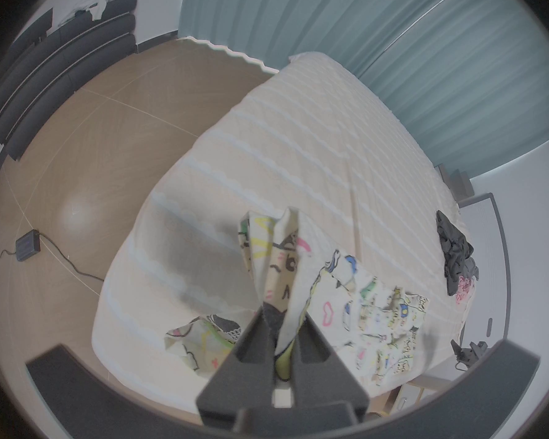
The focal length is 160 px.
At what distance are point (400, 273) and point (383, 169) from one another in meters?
0.331

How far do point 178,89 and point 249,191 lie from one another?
1.075m

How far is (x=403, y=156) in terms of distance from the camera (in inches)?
23.75

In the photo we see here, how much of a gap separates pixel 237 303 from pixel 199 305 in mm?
49

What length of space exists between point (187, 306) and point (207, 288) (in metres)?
0.034

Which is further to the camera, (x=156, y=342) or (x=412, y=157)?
(x=412, y=157)

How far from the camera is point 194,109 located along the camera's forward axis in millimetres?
750

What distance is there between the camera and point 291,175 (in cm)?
28.9

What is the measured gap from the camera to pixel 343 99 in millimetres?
498

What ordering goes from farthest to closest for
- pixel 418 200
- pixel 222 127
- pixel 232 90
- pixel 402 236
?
pixel 232 90
pixel 418 200
pixel 402 236
pixel 222 127

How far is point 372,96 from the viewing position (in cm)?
72.6

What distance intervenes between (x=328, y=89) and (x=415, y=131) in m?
1.265

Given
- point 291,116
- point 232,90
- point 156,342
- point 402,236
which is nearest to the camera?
point 156,342

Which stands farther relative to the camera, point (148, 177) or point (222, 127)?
point (148, 177)

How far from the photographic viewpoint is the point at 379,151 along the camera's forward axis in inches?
19.03

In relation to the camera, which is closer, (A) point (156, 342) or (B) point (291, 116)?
(A) point (156, 342)

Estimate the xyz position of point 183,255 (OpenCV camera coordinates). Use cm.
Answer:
(-11.6, 4.5, 18.7)

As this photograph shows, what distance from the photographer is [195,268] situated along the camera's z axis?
0.618 ft

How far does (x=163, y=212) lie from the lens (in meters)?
0.192

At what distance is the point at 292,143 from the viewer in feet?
1.033

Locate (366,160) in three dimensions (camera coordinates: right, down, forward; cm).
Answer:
(27.1, -17.6, 41.5)

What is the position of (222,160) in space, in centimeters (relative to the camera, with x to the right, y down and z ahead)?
(-8.5, -9.7, 24.7)

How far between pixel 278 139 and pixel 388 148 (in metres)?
0.532
